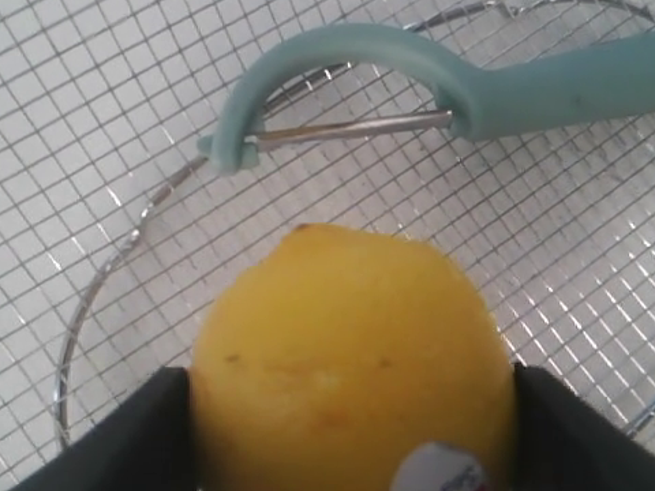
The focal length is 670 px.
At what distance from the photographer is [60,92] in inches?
5.73

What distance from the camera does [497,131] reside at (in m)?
0.17

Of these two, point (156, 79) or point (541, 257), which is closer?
point (156, 79)

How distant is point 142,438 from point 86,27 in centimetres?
8.9

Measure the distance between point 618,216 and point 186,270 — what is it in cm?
12.1

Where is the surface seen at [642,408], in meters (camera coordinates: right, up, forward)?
(0.084, -0.044, 0.180)

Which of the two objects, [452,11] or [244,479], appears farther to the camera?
[452,11]

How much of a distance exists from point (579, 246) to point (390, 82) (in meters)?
0.07

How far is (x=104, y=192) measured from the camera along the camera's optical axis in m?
0.16

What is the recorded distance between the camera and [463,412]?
10.0 cm

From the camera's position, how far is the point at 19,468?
16.0 cm

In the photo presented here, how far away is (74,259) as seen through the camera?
162 millimetres

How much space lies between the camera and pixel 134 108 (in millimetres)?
161

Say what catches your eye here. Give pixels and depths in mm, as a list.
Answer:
- basket (19, 143): 146 mm
- peeler (565, 83): 168 mm
- lemon (352, 401): 96 mm

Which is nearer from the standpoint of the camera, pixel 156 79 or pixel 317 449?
pixel 317 449

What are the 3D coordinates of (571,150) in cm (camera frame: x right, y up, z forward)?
(6.9, 2.7, 19.0)

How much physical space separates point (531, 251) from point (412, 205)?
36 mm

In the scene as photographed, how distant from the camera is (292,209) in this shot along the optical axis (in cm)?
17.6
